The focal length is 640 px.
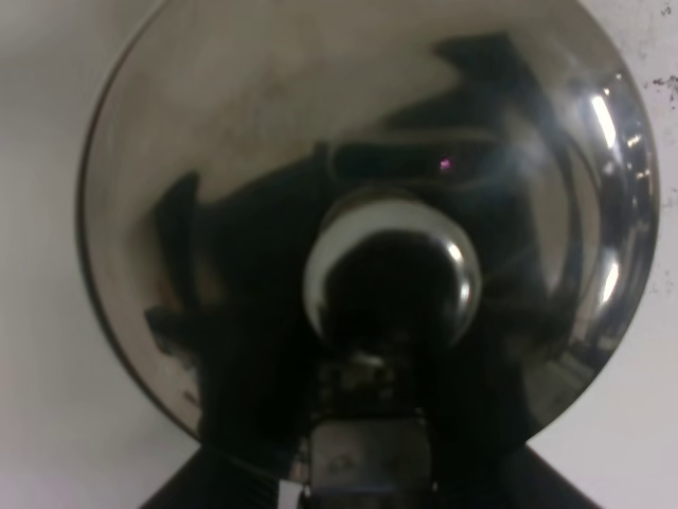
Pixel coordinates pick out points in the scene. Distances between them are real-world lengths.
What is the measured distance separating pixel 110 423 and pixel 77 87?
96mm

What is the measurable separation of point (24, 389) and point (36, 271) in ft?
0.119

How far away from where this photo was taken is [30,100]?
0.538 ft

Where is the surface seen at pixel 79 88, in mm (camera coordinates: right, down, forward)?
(-67, -43, 163)

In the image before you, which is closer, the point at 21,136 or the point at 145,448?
the point at 21,136

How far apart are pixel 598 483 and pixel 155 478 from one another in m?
0.136

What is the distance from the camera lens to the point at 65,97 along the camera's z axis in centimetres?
16.4

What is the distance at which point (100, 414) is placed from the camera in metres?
0.190

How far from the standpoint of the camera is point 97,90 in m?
0.163

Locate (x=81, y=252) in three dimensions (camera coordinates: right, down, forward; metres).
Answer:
(-0.071, -0.002, 0.175)

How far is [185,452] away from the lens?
0.637 ft

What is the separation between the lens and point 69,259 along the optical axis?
0.176 meters

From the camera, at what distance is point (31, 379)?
0.610 feet

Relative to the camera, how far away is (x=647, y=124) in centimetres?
16.4

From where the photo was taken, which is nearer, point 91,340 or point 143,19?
point 143,19

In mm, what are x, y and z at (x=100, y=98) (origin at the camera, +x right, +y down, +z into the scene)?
(-61, -40, 162)

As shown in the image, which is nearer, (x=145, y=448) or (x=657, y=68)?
(x=657, y=68)

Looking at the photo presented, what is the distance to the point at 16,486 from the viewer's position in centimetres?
19.6

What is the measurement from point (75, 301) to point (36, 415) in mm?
38

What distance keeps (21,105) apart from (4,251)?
1.56 inches
